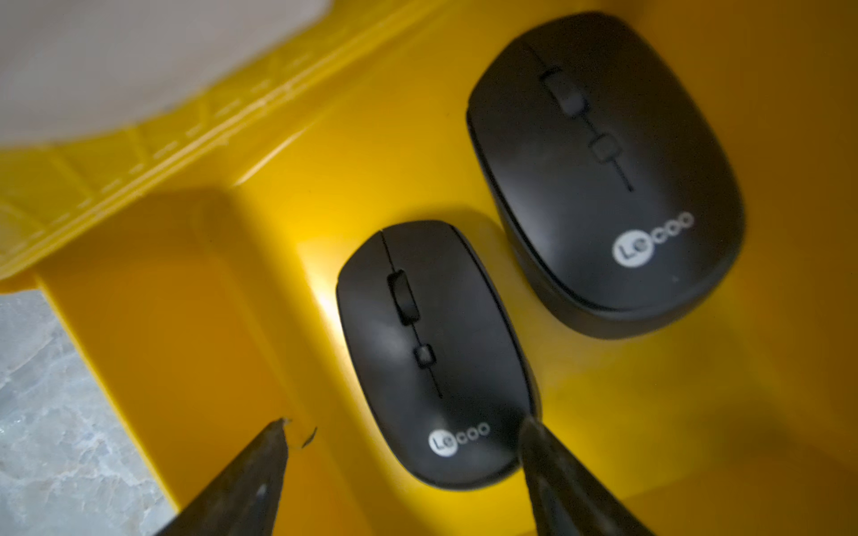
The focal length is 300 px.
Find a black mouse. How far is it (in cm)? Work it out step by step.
Position in the image: (606, 166)
Edge pixels: (542, 25), (671, 321)
Apparent size = √((671 - 542)² + (321 - 25)²) = 323 px
Real size ≈ 9.1 cm
Depth = focal length × real size / apparent size = 300 × 9.1 / 323 = 8.5 cm
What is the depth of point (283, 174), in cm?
13.4
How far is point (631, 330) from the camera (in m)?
0.093
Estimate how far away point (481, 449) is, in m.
0.097
